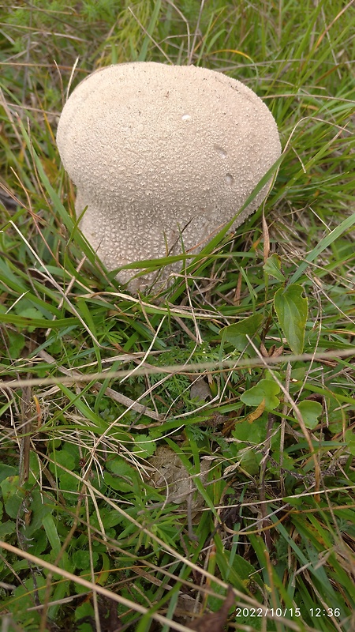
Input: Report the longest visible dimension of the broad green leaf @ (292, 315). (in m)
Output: 0.033 meters
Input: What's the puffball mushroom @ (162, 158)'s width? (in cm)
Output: 11.1 centimeters
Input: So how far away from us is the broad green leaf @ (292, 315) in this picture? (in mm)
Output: 242 millimeters
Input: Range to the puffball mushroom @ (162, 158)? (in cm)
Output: 24.5 centimeters
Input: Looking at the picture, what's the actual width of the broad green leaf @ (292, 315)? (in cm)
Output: 1.5 centimeters
